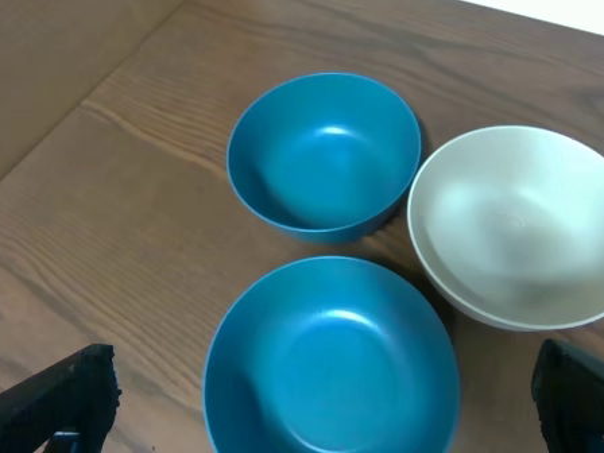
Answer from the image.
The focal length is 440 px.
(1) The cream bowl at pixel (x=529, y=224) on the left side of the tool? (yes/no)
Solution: no
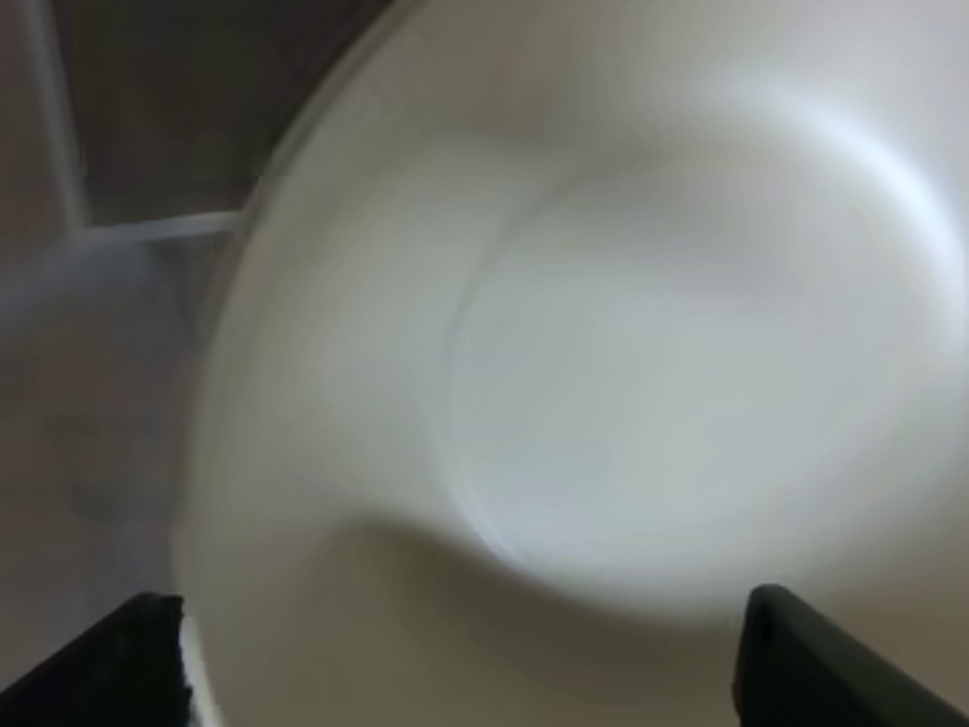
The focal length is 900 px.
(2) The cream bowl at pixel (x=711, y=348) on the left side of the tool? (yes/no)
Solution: no
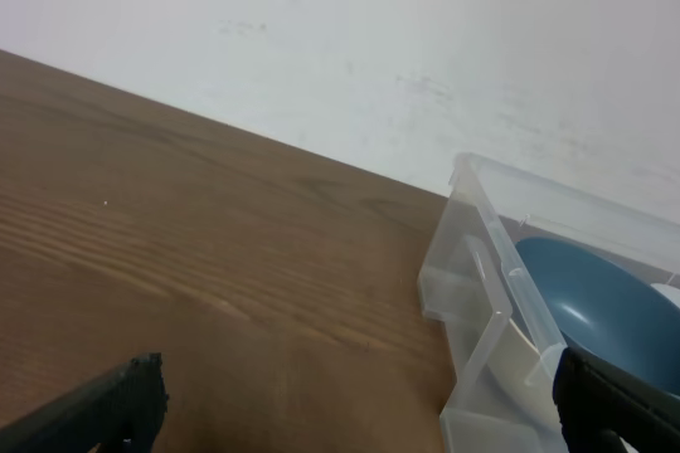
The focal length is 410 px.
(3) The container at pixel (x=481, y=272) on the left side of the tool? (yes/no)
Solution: no
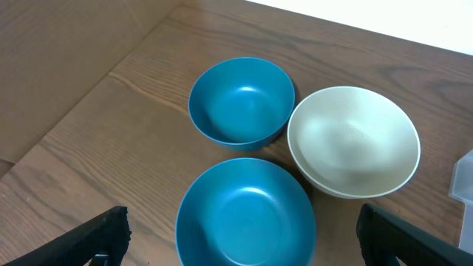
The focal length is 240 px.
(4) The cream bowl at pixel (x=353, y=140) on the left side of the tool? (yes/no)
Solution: no
